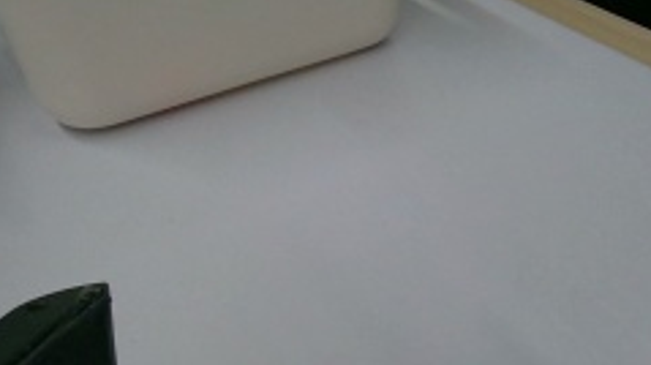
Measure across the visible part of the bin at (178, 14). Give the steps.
True span ~ 23.2 cm
Edges: (4, 31), (390, 31)
Span in pixels = 390 - 4 = 386 px
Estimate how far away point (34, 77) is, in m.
0.316
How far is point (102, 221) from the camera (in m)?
0.295
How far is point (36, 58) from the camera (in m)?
0.303
